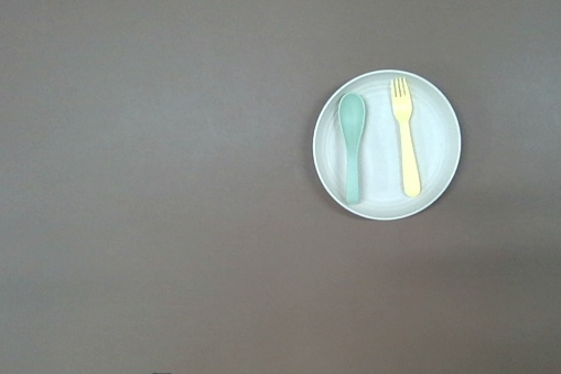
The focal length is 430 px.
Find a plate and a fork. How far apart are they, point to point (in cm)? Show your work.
Plate: at (434, 120), depth ≈ 58.7 cm
Fork: at (402, 106), depth ≈ 58.3 cm
Difference across the image ≈ 4.8 cm
Depth difference = 58.7 − 58.3 = 0.4 cm
Distance = √(difference across the image² + depth difference²) = √(4.8² + 0.4²) = 4.8 cm
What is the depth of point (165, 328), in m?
0.668
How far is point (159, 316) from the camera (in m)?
0.664
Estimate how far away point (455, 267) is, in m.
0.626
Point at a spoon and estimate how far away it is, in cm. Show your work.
Pixel: (351, 108)
Opposite edges: (352, 93), (352, 203)
Apparent size = 203 − 93 = 110 px
True size ≈ 15.0 cm
Depth = focal length × true size ÷ apparent size = 430 × 15.0 ÷ 110 = 58.6 cm
